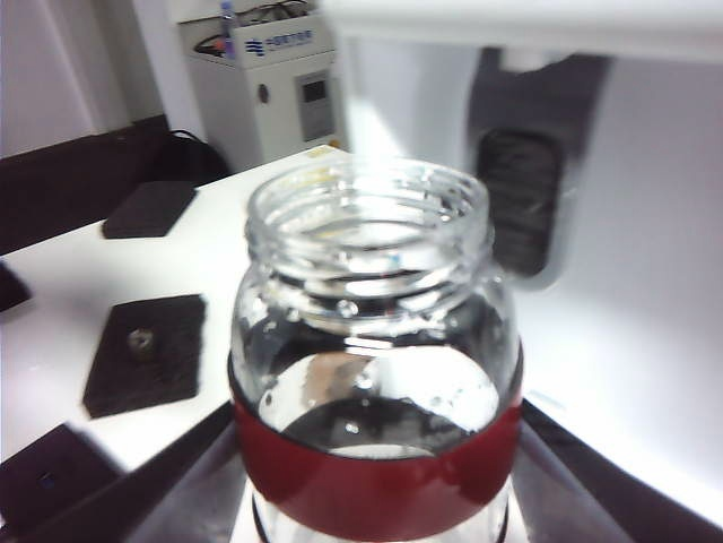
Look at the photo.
Subtracting the depth of point column 690, row 480 from that of point column 89, row 174 gives 2.48m.
Relative to the camera, the gray-black baffle seen at column 520, row 204 sits at a depth of 0.15m.
Of point column 98, row 59 and point column 250, row 96, the more distant from the viewpoint is point column 98, row 59.
Point column 90, row 92 appears at a camera distance of 3.20m.
Along the camera's viewing axis, point column 303, row 28 is 1.56m out.
Point column 179, row 456 appears at a camera distance of 0.08m.
The 3D distance between the gray-black baffle seen at column 520, row 204 and point column 690, row 480 comes to 0.15m.
